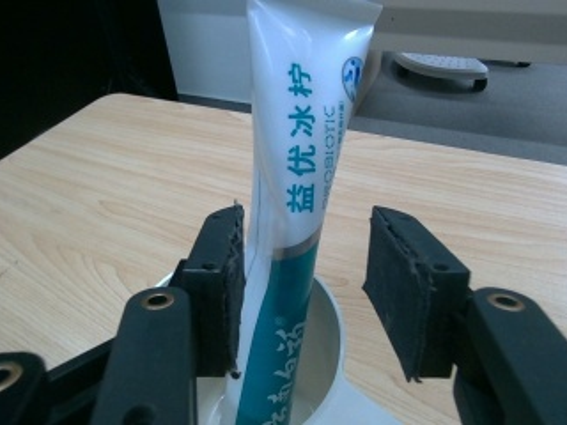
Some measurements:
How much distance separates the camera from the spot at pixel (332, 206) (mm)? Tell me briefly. Depth: 316 mm.
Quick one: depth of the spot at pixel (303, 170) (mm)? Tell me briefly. Looks like 86 mm.
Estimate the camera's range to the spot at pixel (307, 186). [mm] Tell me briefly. That's 87 mm.
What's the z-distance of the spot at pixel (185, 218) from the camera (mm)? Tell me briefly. Roughly 317 mm from the viewpoint.
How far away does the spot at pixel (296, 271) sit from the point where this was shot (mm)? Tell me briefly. About 107 mm from the camera.
